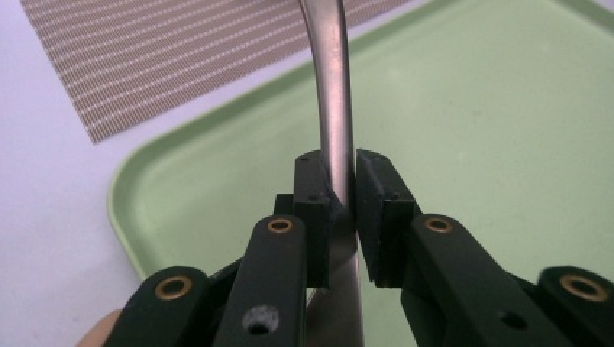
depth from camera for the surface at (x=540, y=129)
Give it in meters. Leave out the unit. 0.202
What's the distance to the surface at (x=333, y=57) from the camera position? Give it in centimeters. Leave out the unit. 9.7
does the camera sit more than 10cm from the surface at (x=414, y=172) yes
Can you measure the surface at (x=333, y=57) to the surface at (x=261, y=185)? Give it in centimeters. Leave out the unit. 9.1
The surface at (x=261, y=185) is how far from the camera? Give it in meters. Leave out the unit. 0.170
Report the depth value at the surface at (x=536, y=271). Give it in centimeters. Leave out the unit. 15.9
